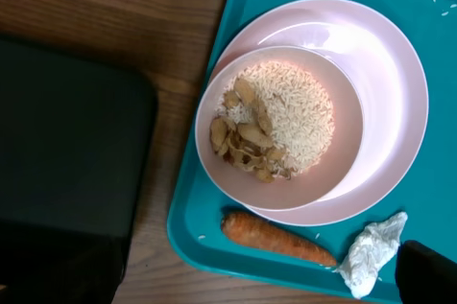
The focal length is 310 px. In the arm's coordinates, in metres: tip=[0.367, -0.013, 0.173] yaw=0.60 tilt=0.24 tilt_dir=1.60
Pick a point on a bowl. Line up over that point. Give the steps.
Bowl: at (345, 172)
Going straight down, the gripper lands at: (233, 139)
Offset right in the image ~ 0.083 m
Offset up in the image ~ -0.023 m
Image right, in the arm's axes = (cos(yaw), sin(yaw)) = (cos(0.60), sin(0.60)) = (0.825, 0.565)
Image up, in the arm's axes = (-sin(yaw), cos(yaw)) = (-0.565, 0.825)
Move = offset right * image right + offset up * image up = 0.083 * (0.825, 0.565) + (-0.023) * (-0.565, 0.825) = (0.081, 0.028) m
New position = tip + move = (0.367, -0.013) + (0.081, 0.028) = (0.448, 0.015) m
Length of the move = sqrt(0.081**2 + 0.028**2) = 0.086 m
Already lined up (within 0.02 m)? 0.086 >= 0.02, so no
